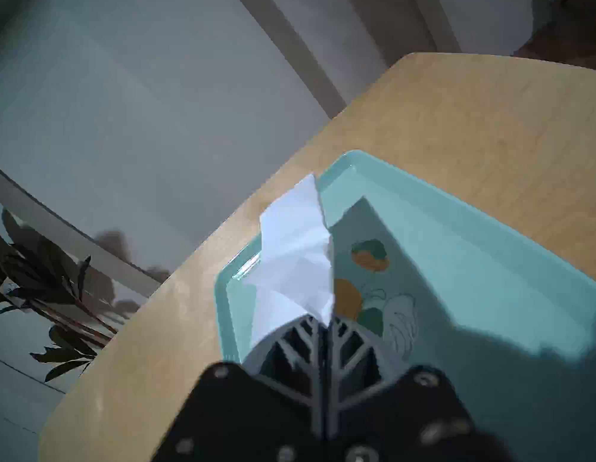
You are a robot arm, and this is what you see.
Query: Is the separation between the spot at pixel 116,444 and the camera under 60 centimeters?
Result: Yes
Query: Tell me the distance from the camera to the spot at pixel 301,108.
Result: Approximately 130.0 centimeters
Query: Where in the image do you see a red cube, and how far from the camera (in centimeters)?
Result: Not found
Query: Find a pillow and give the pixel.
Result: Not in this picture
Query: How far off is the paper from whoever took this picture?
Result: Approximately 16.4 centimeters
